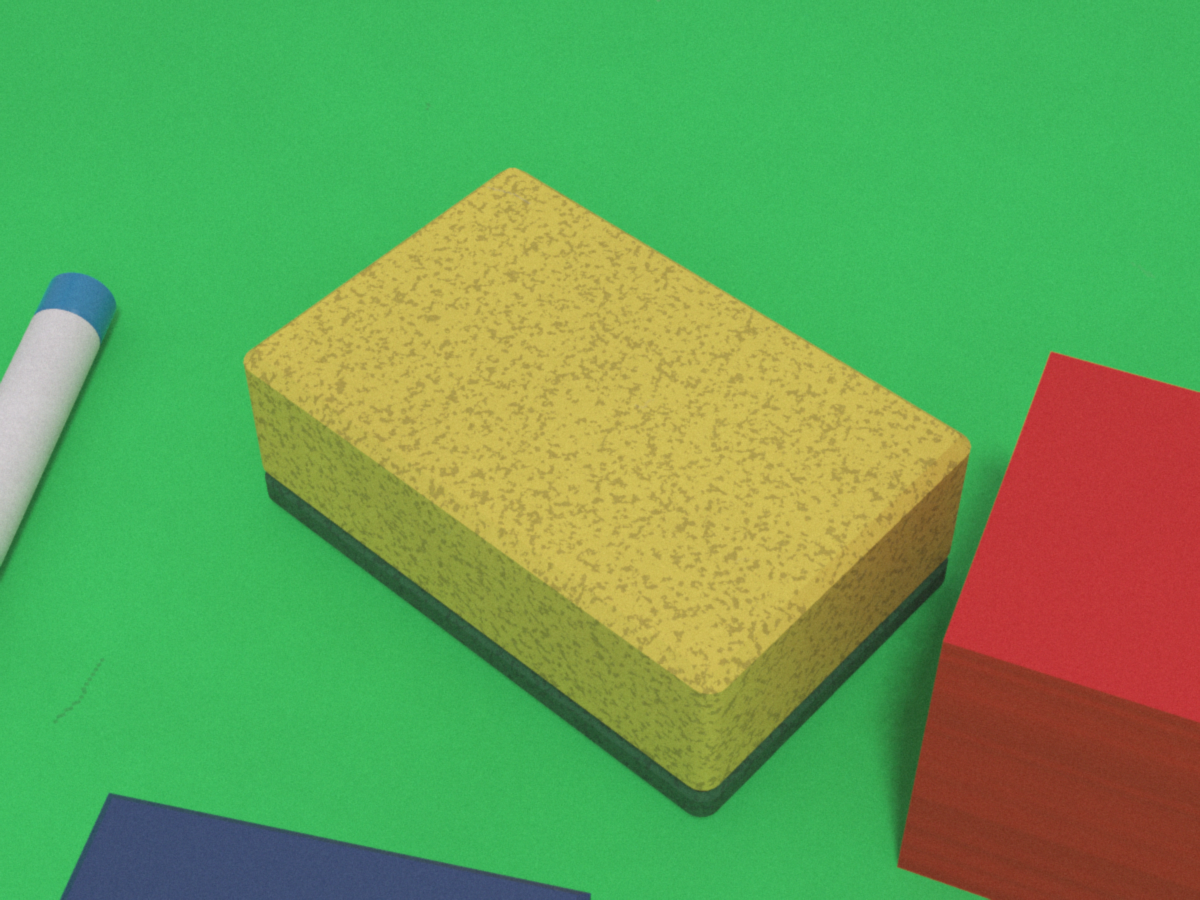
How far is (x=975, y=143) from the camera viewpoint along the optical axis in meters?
0.396

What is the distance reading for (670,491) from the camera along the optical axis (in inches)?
11.57

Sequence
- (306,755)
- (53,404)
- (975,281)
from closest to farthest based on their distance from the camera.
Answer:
(306,755) < (53,404) < (975,281)

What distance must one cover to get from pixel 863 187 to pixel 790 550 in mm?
121

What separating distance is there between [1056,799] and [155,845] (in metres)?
0.114

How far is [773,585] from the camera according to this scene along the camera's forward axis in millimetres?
283

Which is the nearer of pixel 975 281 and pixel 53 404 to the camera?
pixel 53 404

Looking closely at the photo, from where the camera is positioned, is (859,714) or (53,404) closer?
(859,714)

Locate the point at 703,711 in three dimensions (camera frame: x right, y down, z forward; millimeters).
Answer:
(14, 35, 276)

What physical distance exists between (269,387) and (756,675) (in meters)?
0.087

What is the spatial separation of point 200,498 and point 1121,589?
153 millimetres

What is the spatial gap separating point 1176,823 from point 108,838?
0.427 feet

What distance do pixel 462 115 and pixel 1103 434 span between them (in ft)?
0.558

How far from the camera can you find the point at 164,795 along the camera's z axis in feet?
0.983

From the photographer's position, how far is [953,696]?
259mm

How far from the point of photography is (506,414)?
0.997 feet

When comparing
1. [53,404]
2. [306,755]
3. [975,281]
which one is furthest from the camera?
[975,281]

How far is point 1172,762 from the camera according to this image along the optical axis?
25.1cm

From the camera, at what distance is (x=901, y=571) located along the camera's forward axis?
30.5 cm

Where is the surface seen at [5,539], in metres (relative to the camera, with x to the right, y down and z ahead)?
(-0.093, 0.014, 0.323)

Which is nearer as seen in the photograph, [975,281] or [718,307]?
[718,307]

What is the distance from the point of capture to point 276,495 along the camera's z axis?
333 mm

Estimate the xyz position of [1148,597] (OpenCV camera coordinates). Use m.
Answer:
(0.068, 0.018, 0.256)
